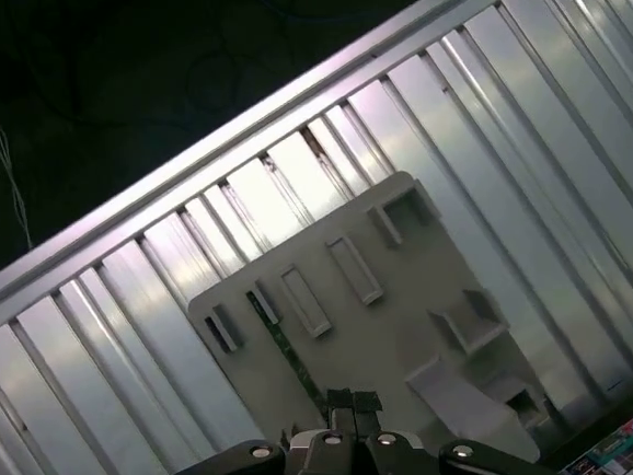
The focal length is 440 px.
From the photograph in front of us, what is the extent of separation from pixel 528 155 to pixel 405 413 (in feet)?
0.764

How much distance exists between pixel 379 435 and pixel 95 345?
0.299 meters

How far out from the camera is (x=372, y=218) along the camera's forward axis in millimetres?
334

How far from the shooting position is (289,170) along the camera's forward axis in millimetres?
355

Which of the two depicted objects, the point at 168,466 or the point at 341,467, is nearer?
the point at 341,467

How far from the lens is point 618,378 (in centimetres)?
34.6

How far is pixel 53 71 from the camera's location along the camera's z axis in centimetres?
118.0

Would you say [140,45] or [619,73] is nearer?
[619,73]

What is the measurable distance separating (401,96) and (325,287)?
0.169m

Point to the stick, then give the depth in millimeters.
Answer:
(290, 349), 333 millimeters

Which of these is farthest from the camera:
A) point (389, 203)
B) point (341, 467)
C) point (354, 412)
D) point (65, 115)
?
point (65, 115)

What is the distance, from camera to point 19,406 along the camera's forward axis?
34.0 cm

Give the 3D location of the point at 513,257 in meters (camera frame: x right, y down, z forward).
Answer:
(0.161, 0.017, 0.352)

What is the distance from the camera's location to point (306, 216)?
1.157ft

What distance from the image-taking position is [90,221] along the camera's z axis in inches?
13.68

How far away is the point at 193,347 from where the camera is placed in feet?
1.132

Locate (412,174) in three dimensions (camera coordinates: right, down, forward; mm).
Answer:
(79, -52, 355)

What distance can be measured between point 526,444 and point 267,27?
1216 millimetres
